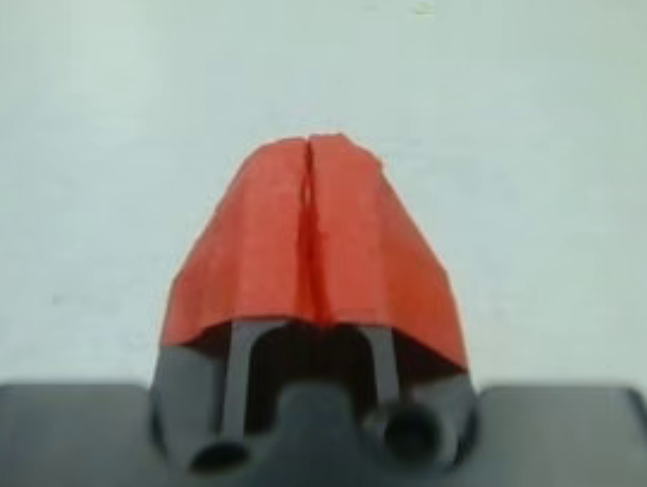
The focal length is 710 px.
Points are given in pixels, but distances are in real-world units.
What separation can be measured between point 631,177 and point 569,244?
5.9 cm

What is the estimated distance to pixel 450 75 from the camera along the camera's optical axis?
1.167ft

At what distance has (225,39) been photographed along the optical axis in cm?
39.5

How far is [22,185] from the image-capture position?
10.12 inches

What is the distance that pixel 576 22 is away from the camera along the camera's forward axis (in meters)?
0.431

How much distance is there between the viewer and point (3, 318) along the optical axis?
19.7 centimetres

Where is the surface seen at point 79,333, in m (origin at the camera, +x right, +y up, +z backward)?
(-0.067, -0.024, -0.194)

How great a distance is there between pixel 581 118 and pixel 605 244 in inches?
3.96

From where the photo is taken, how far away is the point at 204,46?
15.06 inches

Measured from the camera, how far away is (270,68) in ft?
1.180

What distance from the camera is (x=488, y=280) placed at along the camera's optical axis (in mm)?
218

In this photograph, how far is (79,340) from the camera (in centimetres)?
19.1

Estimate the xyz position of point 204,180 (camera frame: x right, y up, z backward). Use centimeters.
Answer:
(-4.5, 2.4, -26.4)

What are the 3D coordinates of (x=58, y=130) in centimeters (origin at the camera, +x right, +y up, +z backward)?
(-11.1, 4.8, -29.5)
